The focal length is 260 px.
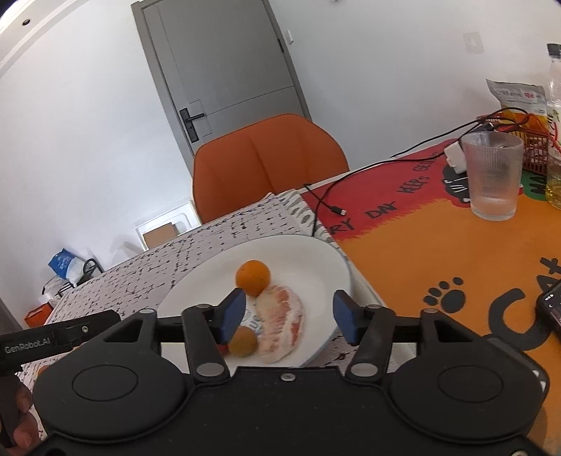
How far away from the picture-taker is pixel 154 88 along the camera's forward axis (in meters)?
1.335

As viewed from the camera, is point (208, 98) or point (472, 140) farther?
point (208, 98)

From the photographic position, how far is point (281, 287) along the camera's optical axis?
0.247m

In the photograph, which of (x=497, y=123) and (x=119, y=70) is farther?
(x=119, y=70)

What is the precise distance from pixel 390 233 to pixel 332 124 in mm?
1244

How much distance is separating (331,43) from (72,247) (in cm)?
220.0

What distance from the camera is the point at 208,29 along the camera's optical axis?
1258 millimetres

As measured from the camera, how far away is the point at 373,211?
1.244ft

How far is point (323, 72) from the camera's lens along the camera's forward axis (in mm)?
1172

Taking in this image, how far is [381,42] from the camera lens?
676 mm

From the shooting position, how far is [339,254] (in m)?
0.237

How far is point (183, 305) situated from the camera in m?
0.269

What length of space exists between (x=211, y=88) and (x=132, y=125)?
22.49 inches

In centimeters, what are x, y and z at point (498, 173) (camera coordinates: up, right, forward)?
(6.7, 24.1, 22.4)

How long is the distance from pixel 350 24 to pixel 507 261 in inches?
39.09

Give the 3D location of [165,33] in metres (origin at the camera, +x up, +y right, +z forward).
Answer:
(1.285, -0.799, 1.185)

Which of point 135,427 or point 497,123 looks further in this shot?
point 497,123

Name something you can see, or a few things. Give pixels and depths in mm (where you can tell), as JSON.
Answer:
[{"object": "white plate", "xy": [326, 267], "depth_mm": 245}, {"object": "peeled pomelo segment", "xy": [282, 324], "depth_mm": 207}, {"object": "round orange", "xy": [253, 277], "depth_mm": 263}, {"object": "ribbed glass", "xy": [493, 175]}, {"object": "orange mat", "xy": [438, 253], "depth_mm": 253}, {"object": "black cable", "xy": [335, 208]}]
